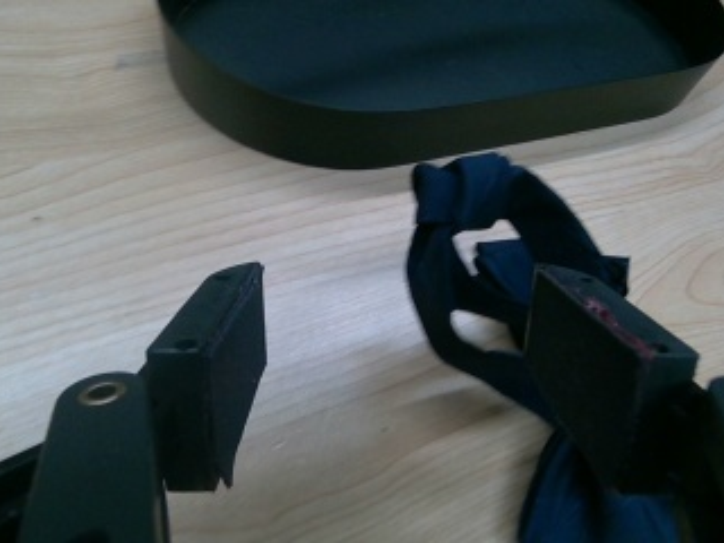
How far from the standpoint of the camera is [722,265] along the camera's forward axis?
0.668ft

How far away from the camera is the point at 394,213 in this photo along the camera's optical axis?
0.19 m

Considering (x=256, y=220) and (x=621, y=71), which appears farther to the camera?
(x=621, y=71)

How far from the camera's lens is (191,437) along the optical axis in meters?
0.07

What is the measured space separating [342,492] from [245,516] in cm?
2.6

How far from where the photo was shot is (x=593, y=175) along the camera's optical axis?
0.22 metres

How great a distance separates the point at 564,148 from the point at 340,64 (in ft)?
0.37

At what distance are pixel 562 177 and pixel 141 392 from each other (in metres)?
0.20

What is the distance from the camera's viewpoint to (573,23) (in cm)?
29.1

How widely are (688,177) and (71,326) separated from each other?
263 mm

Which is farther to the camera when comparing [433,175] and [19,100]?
[19,100]

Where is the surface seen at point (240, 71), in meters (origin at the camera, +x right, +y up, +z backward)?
(-0.054, 0.089, -0.216)

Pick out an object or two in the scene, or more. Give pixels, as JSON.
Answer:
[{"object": "bow tie", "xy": [487, 227]}, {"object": "tray wall", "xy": [415, 107]}]

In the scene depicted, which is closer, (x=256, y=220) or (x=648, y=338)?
(x=648, y=338)

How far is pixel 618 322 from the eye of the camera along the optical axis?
7.6 centimetres

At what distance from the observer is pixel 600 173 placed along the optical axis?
0.730 feet

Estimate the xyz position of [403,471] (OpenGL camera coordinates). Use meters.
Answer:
(0.012, -0.056, -0.137)

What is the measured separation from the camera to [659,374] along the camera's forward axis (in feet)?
0.22
